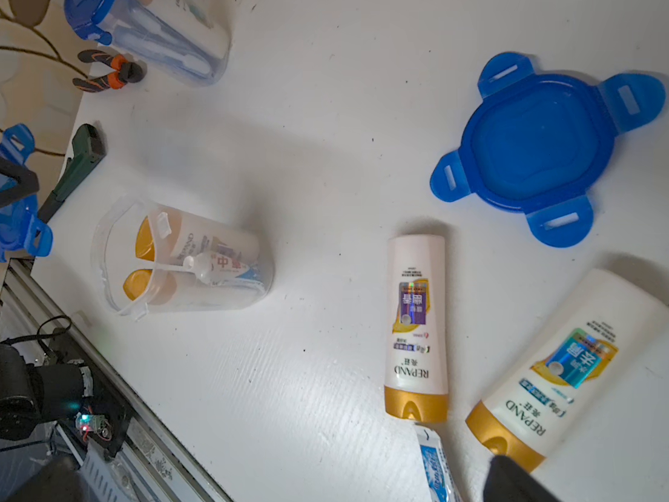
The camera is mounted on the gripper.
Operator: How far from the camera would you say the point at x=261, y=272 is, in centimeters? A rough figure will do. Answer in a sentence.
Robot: The camera is separated from the point at x=261, y=272 by 36cm.
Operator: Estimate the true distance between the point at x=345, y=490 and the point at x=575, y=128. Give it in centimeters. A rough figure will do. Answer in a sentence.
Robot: As the crow flies, the point at x=345, y=490 to the point at x=575, y=128 is 28cm.
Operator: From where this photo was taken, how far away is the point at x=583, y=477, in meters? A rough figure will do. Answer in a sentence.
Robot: The point at x=583, y=477 sits 0.26m from the camera.
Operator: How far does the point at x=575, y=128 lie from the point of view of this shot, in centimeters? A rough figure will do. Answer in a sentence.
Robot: The point at x=575, y=128 is at a depth of 28cm.
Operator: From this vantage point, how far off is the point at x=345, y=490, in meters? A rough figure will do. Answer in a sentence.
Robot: The estimated depth of the point at x=345, y=490 from the camera is 0.32m.
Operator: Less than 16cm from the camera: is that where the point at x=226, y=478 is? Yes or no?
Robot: no
